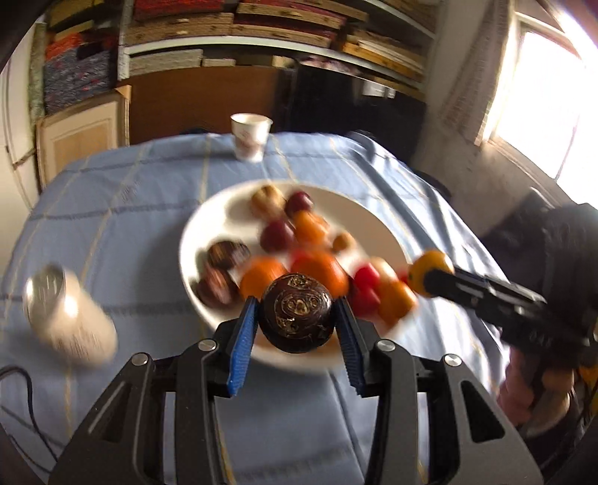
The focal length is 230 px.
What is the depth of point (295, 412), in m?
0.154
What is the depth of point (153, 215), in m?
0.278
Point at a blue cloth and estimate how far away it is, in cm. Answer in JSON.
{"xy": [113, 214], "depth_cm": 26.1}
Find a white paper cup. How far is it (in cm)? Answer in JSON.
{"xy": [250, 128], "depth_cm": 36.9}
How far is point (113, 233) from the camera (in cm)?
23.9
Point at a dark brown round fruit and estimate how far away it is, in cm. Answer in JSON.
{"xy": [293, 317], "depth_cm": 10.8}
